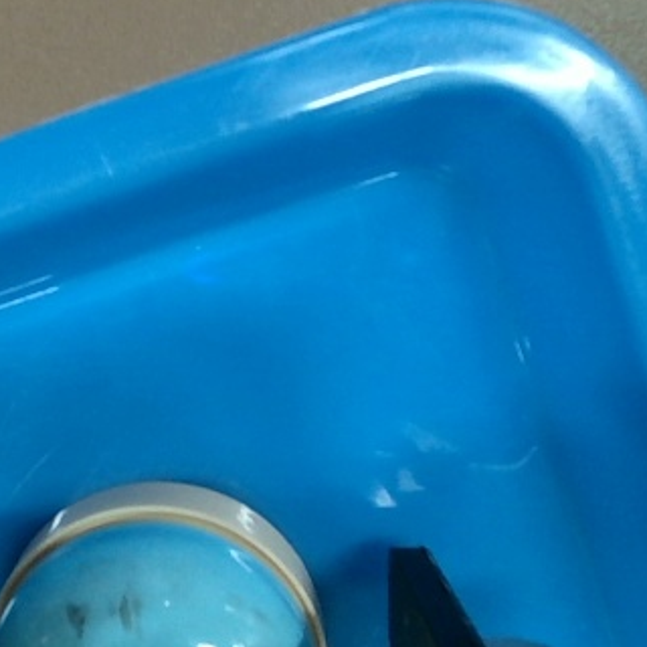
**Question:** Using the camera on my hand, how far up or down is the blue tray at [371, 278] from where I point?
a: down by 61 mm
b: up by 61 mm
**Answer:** b

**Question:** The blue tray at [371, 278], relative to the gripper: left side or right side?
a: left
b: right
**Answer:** b

